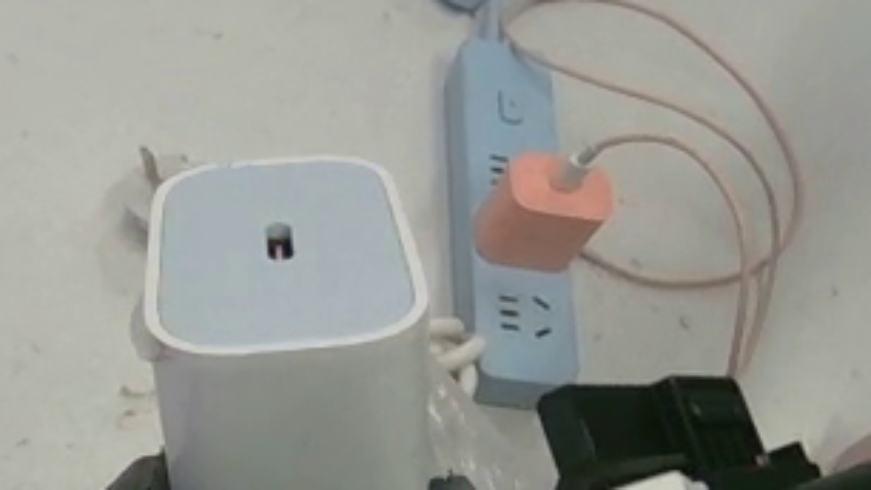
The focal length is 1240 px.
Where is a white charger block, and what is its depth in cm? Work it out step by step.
Location: (283, 320)
Edges: (161, 420), (425, 410)
Span in pixels = √((425 - 161)² + (420 - 410)²) = 264 px
Real span ≈ 2.5 cm
Distance from the camera = focal length · real span / span in pixels = 1240 · 2.5 / 264 = 11.7 cm
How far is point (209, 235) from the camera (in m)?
0.12
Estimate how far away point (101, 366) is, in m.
0.47
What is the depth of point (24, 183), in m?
0.50
